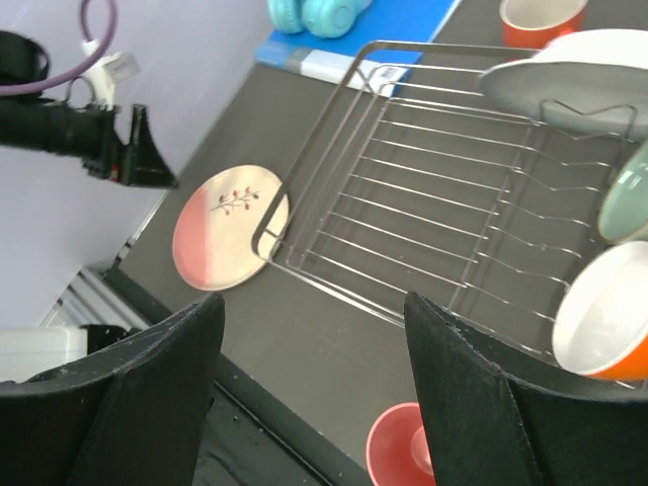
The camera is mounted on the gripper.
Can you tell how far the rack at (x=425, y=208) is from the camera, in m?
0.499 metres

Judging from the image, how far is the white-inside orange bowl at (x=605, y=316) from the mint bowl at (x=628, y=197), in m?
0.119 metres

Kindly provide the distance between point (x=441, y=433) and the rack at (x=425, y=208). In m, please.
0.419 metres

